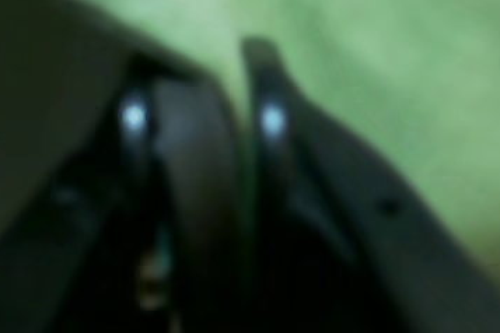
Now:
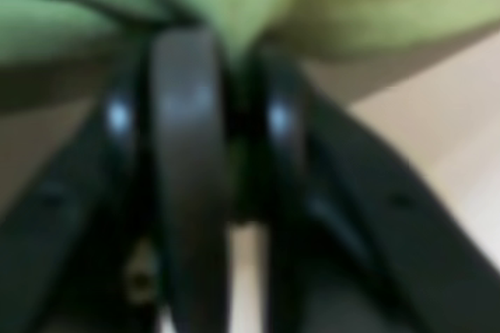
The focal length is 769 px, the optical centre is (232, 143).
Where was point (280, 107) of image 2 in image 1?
on the gripper
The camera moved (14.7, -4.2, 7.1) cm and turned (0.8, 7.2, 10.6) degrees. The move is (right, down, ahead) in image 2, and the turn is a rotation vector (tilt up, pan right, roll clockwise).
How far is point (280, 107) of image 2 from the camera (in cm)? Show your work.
Same point in image 1: it moves with the camera, so can't triangulate
Estimated depth ≈ 9.7 cm
